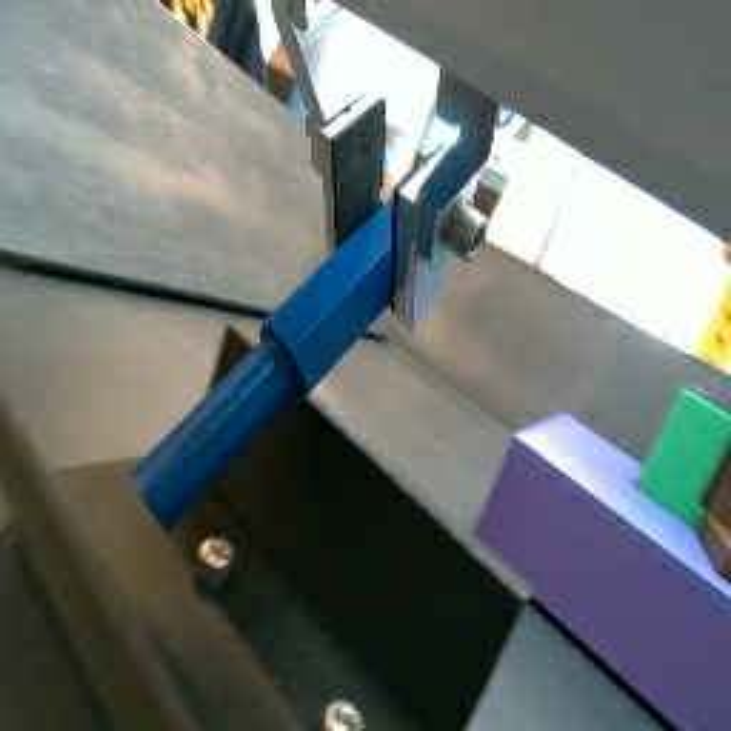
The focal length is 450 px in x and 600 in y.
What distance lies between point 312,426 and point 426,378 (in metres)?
0.419

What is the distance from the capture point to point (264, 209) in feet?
1.404

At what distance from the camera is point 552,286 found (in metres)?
0.519

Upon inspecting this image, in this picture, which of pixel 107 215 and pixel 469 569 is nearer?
pixel 469 569

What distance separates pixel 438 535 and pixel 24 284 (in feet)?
0.768

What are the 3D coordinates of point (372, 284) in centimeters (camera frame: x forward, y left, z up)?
(13.6, -0.5, 1.9)

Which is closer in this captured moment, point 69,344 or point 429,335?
point 69,344

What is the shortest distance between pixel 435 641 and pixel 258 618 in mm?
49

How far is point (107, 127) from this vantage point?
0.987 feet

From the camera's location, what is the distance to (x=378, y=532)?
130 mm

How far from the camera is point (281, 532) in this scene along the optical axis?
0.148m

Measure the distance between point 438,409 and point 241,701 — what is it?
1.219ft

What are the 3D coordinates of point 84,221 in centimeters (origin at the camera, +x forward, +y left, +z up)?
(27.1, 16.8, 6.6)

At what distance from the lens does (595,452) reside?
320 millimetres

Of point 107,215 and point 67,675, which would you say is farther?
point 107,215

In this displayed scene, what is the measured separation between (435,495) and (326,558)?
0.153 metres

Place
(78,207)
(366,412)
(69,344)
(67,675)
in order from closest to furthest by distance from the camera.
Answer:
(67,675), (69,344), (78,207), (366,412)

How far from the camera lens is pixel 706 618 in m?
0.188

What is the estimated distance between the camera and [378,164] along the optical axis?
5.73 inches

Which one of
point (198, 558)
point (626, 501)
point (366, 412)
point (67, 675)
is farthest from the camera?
point (366, 412)

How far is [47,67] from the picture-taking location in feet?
0.901

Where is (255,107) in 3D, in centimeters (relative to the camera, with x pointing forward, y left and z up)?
(45.4, 10.4, 19.8)
